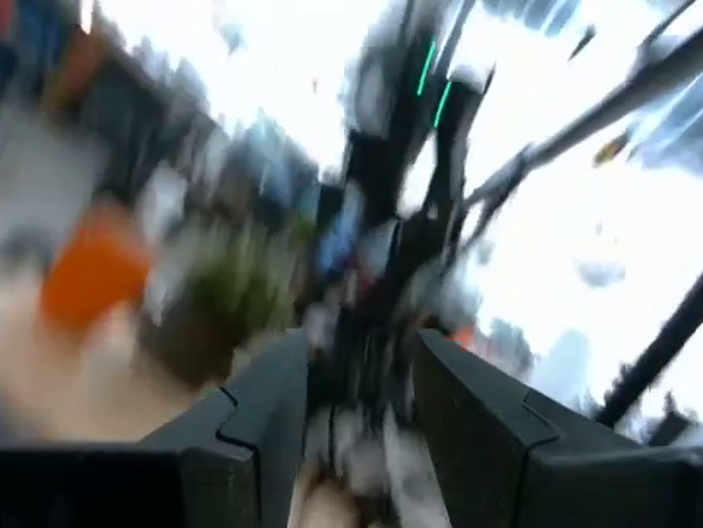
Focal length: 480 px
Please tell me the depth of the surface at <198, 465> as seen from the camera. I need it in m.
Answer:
The depth is 0.036 m.
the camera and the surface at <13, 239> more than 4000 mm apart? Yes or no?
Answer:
no
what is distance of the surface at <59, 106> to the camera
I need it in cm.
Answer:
I'd estimate 316.5 cm.
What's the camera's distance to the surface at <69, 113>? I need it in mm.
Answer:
Close to 3183 mm.
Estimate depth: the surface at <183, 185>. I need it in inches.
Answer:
129.5 in or so.
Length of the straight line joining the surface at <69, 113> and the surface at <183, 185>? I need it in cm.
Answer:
It comes to 92.9 cm.
